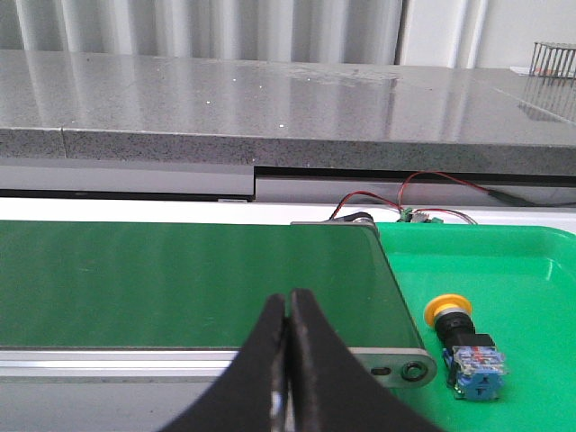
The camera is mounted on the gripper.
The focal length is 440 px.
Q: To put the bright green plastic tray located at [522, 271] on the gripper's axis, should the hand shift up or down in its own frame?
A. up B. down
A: B
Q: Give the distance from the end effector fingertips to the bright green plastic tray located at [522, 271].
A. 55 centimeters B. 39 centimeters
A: B
